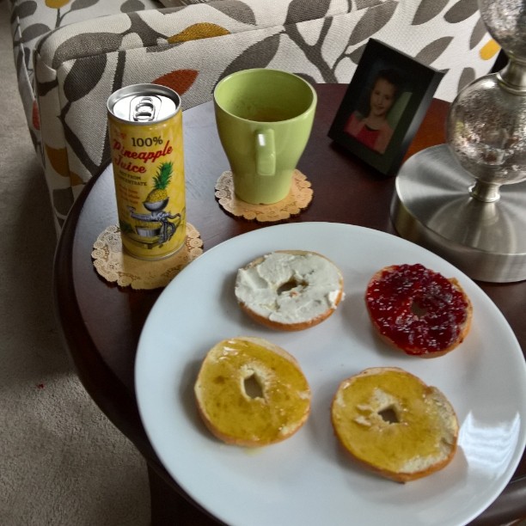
Question: How far does the camera sit from the pineapple juice can at 149,168 (inches)?
Answer: 27.7

Question: Figure out the length of the green ceramic mug. Measure in inches.
Answer: 4.6

Question: How much is the width of the green ceramic mug (inches)?
Answer: 3.1

Question: Tell me which is bigger: the pineapple juice can at 149,168 or the paper lace doily at 141,268.
Answer: pineapple juice can

Question: To pick up the pineapple juice can at 149,168, how wide is it across (inches)?
Answer: 2.1

Question: Please check if the photo of young girl at 384,106's width goes beyond 5.7in.
Answer: No.

Question: Depth of the photo of young girl at 384,106 from the viewer (inches)?
Answer: 33.5

